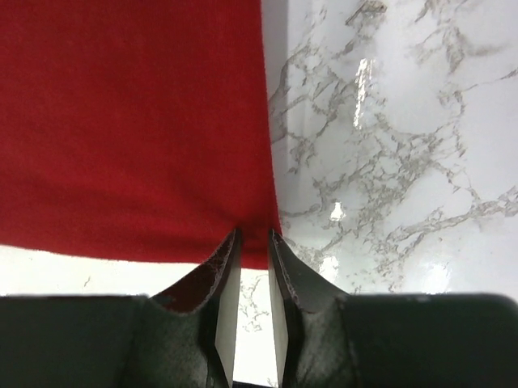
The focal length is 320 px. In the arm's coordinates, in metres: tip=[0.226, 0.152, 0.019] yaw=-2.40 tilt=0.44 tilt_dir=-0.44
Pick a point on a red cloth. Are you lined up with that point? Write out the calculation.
Red cloth: pixel (135, 157)
Spot straight below the gripper: (257, 227)
Offset right in the picture ≈ -0.060 m
Offset up in the picture ≈ 0.033 m
Picture right, in the arm's axes = (cos(yaw), sin(yaw)) = (cos(-2.40), sin(-2.40)) = (-0.737, -0.675)
Picture up, in the arm's axes = (-sin(yaw), cos(yaw)) = (0.675, -0.737)
Move = offset right × picture right + offset up × picture up = -0.060 × (-0.737, -0.675) + 0.033 × (0.675, -0.737) = (0.066, 0.016) m
New position = tip + move = (0.226, 0.152) + (0.066, 0.016) = (0.292, 0.168) m
Length of the move = √(0.066² + 0.016²) = 0.068 m
Lined up (within 0.02 m)? 0.068 ≥ 0.02, so no
